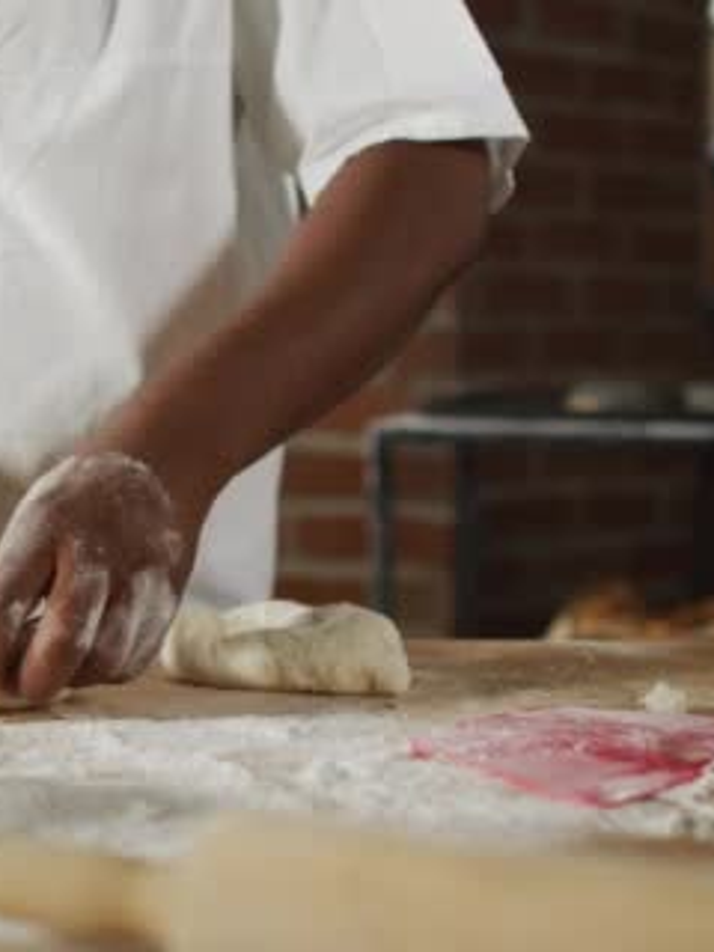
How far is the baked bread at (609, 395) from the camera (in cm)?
227.7
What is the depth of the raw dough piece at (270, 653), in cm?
90.8
